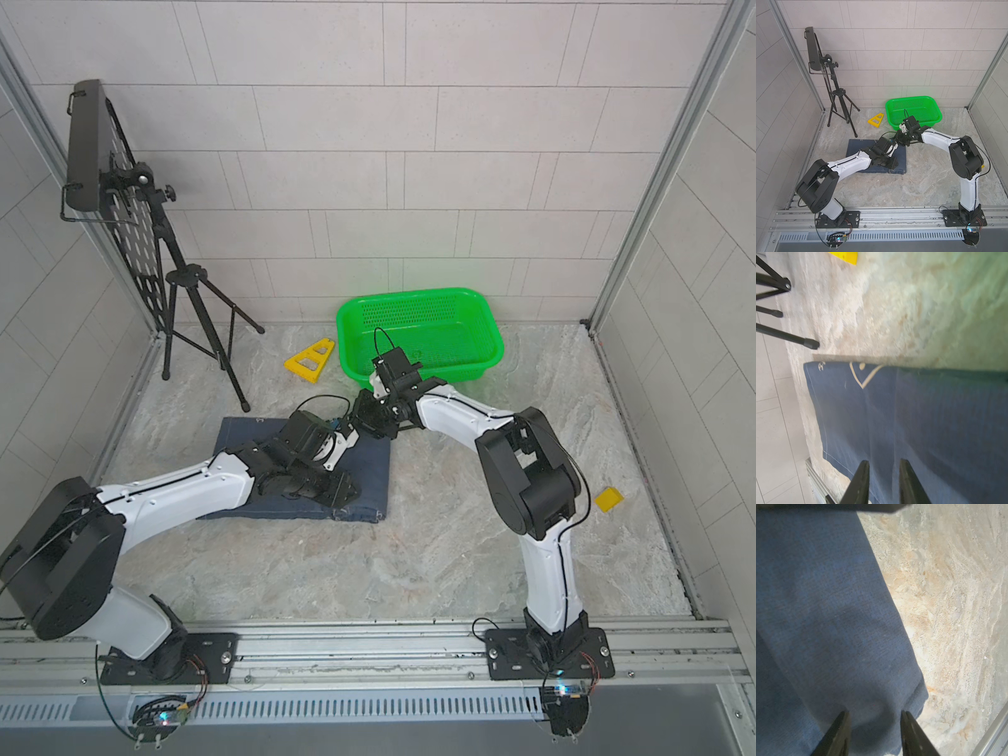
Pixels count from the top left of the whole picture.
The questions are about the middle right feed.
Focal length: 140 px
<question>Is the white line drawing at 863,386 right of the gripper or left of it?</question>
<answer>Left</answer>
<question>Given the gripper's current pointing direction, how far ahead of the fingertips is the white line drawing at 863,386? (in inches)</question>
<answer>Roughly 4.2 in</answer>
